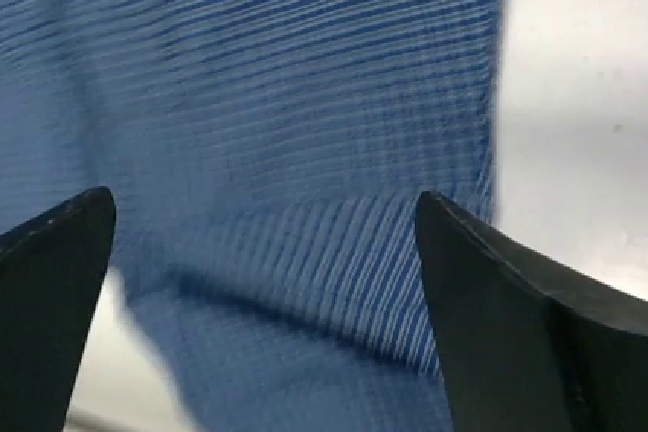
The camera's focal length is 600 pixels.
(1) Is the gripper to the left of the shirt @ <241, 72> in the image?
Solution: no
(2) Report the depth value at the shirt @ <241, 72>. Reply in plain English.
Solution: 13.8 inches from the camera.
